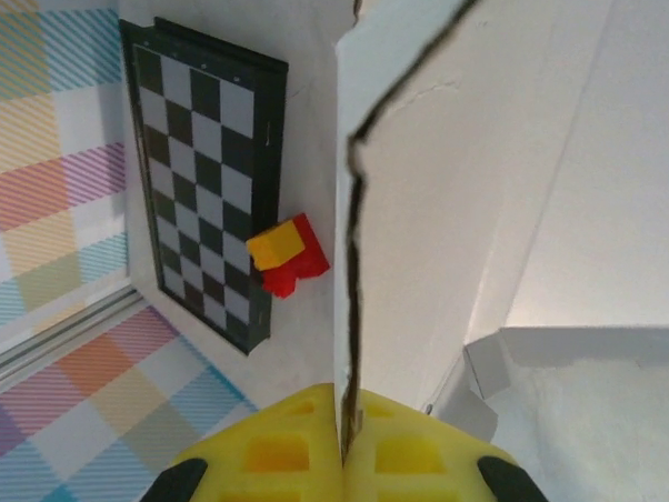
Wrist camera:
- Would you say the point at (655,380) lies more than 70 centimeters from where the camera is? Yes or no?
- no
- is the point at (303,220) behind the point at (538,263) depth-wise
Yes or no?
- yes
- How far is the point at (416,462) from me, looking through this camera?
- 7.2 centimeters
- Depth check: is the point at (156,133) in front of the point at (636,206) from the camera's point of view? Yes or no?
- no
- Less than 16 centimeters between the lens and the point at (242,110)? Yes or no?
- no
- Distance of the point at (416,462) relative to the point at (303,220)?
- 37.4 centimeters
